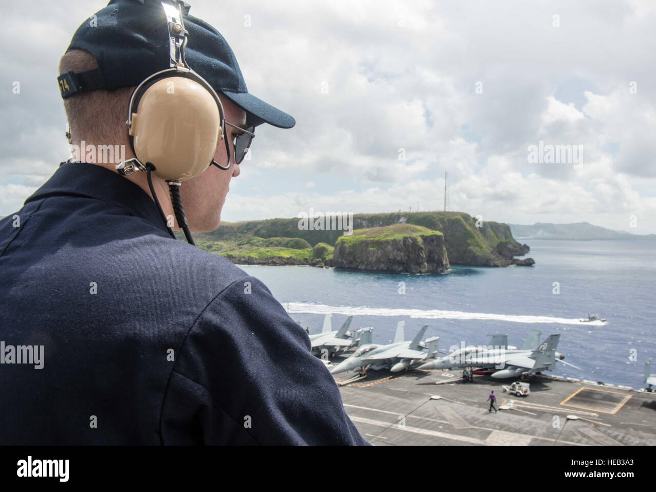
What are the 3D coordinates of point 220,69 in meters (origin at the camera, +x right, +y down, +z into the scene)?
(-0.44, -0.72, 1.63)

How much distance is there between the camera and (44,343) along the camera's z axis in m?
0.96

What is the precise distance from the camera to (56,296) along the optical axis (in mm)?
985

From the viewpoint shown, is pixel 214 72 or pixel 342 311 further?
pixel 342 311

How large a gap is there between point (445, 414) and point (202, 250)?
103 ft

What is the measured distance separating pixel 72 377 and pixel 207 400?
31 cm

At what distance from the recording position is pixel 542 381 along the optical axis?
4047cm

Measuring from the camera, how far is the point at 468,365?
41149mm

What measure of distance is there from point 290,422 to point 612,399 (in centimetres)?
4288

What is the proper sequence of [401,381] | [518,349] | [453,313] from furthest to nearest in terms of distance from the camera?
[453,313] > [518,349] > [401,381]

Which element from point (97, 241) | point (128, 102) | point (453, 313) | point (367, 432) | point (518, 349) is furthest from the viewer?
point (453, 313)

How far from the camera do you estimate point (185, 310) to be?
38.2 inches

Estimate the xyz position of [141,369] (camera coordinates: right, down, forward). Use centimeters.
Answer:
(-43, 29, 93)

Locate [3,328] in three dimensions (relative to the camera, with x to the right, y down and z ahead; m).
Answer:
(-0.82, 0.21, 1.01)

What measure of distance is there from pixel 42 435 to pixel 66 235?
508 mm

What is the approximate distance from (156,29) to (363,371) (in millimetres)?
41263

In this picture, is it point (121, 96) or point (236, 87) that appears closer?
point (121, 96)

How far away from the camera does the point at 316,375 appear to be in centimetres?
110

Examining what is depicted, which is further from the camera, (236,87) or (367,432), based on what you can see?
(367,432)

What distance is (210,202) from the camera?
1760 millimetres

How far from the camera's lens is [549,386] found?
38.5 m

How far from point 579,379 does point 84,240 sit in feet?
181
